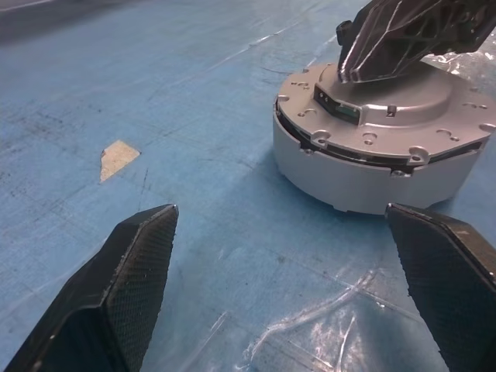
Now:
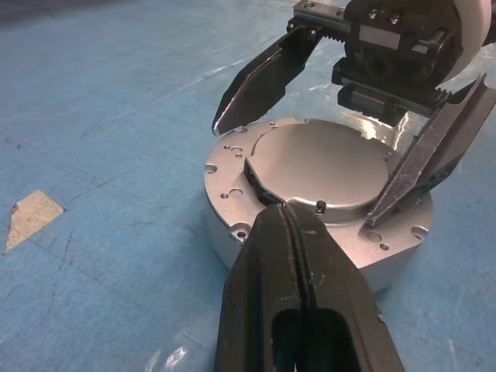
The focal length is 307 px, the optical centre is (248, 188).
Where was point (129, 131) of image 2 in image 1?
[186, 93]
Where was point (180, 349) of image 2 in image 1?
[241, 247]
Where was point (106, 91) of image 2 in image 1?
[164, 64]
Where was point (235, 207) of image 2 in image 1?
moved
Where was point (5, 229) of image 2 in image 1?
[98, 168]
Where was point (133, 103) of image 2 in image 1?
[188, 72]
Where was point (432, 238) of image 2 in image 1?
[478, 166]
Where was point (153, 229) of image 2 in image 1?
[213, 164]
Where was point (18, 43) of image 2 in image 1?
[88, 34]
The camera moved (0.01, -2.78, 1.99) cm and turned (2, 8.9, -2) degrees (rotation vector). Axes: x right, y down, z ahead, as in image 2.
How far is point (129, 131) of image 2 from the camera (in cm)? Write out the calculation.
Same point in image 1: (186, 93)
Lens distortion: small
With the camera's turn undone = (186, 93) rotated by (-2, -8.9, 2) degrees = (139, 98)
Parallax in y = 98 − 131 = -33 px
Pixels from centre = 98 − 188 = -90 px
Depth = (focal length × move down − pixels from centre × move ahead) / parallax = (307 × (-2.78) − (-90) × 1.99) / (-33) = (-853.46 − (-179.1)) / (-33) = -674.36 / (-33) = 20.4 cm
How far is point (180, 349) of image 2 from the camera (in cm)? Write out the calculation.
Same point in image 1: (241, 247)
Lens distortion: small
With the camera's turn undone = (241, 247) rotated by (-2, -8.9, 2) degrees = (190, 258)
Parallax in y = 258 − 349 = -91 px
Pixels from centre = 258 − 188 = 70 px
Depth = (focal length × move down − pixels from centre × move ahead) / parallax = (307 × (-2.78) − 70 × 1.99) / (-91) = (-853.46 − 139.3) / (-91) = -992.76 / (-91) = 10.9 cm
